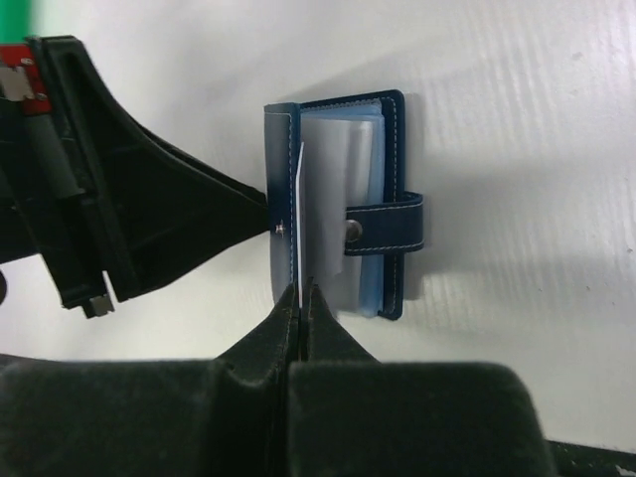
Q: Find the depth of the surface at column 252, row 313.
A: 10.0 inches.
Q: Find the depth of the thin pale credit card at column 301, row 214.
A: 5.8 inches.
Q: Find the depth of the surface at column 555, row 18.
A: 5.4 inches.
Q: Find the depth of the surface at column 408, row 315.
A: 7.7 inches.
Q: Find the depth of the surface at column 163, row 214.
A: 6.8 inches.
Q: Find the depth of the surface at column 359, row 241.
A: 6.3 inches.
